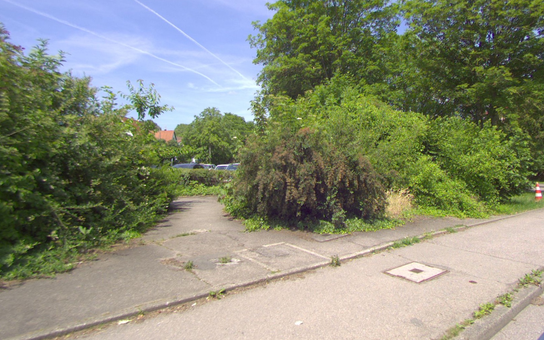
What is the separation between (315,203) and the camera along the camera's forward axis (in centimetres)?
619

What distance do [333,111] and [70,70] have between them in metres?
7.61

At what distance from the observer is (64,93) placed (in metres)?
6.17

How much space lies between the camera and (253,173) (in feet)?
20.6

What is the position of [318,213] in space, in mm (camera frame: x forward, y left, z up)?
(6663, -928, -833)

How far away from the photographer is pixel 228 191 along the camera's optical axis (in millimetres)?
7133

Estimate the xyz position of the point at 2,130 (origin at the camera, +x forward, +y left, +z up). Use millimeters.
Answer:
(4877, 3773, 536)

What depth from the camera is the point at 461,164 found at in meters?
10.2

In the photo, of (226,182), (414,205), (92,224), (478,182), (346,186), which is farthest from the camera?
(478,182)

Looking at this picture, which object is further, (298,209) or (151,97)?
(151,97)

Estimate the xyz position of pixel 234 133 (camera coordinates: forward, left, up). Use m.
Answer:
(9.10, 1.01, 0.95)

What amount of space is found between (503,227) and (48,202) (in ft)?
27.5

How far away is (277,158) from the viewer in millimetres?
5760

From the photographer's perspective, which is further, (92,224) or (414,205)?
(414,205)

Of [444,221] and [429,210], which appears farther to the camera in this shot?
[429,210]

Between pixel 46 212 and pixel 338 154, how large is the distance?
4.74 m

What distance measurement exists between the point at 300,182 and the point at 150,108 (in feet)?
21.9

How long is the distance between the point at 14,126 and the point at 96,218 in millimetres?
1955

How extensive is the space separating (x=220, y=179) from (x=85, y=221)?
2430 millimetres

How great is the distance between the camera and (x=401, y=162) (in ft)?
30.7

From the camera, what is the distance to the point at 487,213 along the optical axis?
8673mm

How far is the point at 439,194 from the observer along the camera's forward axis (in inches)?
337

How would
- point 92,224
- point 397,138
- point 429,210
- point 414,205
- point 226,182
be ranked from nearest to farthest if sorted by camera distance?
point 92,224
point 226,182
point 429,210
point 414,205
point 397,138
